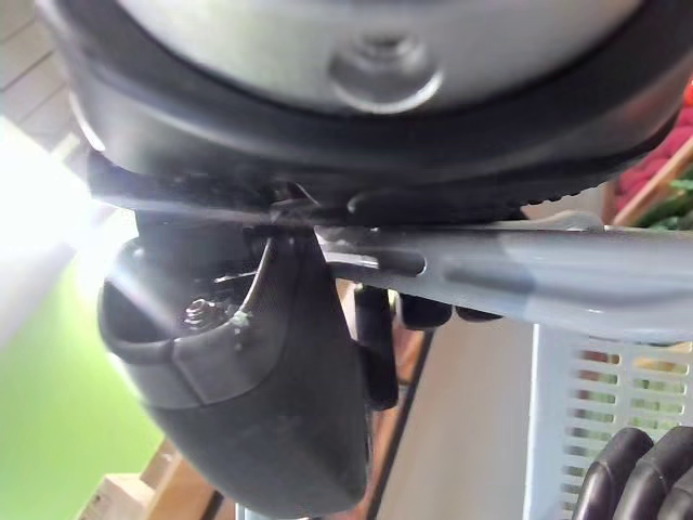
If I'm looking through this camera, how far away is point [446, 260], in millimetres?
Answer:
75
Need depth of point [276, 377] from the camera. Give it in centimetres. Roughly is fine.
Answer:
6
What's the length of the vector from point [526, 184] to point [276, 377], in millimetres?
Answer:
59
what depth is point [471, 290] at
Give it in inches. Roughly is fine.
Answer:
3
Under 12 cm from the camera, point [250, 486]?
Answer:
Yes
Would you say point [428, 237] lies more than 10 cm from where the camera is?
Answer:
No
